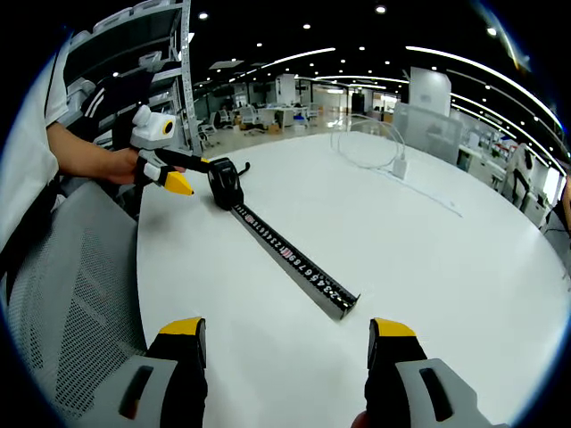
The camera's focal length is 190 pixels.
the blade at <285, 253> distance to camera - 22.7 centimetres
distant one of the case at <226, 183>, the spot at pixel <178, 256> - the case at <226, 183>
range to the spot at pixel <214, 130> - 408.1 centimetres
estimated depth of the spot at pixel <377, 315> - 16.4 centimetres
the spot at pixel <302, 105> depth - 449.8 centimetres
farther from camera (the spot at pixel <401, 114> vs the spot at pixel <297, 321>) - the spot at pixel <401, 114>
